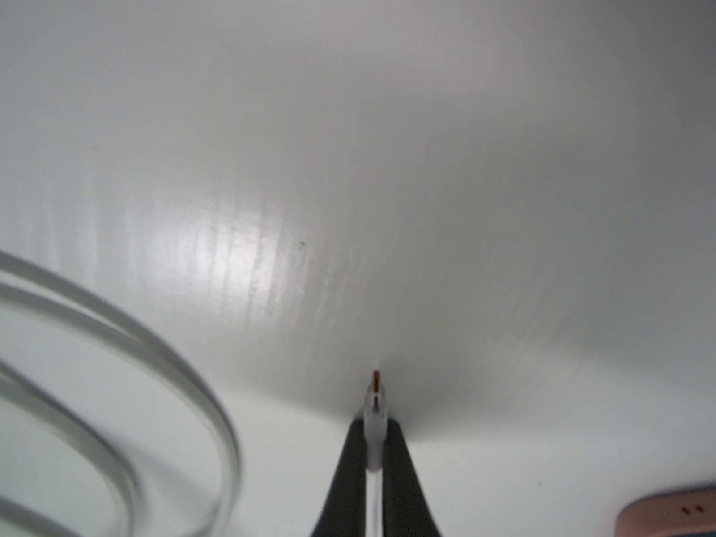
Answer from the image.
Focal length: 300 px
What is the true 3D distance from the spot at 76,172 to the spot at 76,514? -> 13.0 cm
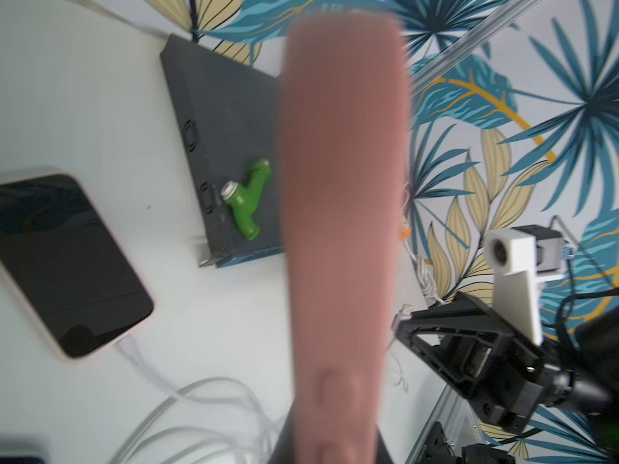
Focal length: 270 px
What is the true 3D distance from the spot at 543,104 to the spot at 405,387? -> 64.7 cm
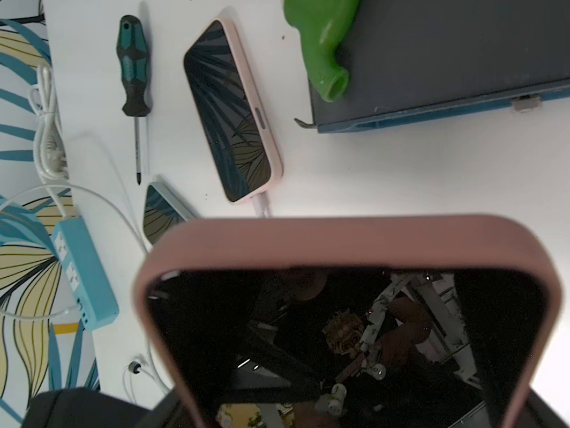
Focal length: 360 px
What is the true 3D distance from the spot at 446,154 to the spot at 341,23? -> 10.0 cm
